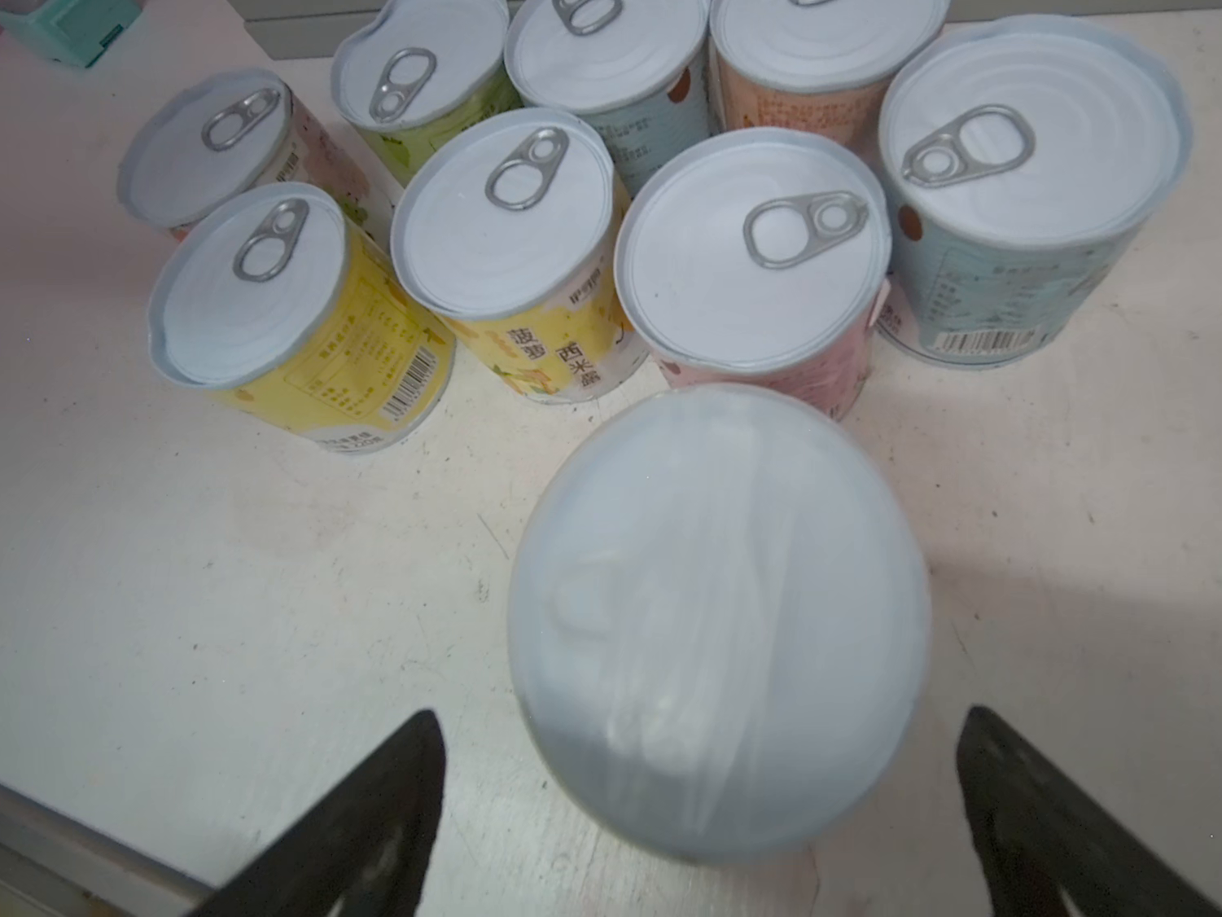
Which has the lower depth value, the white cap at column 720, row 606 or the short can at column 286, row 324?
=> The white cap
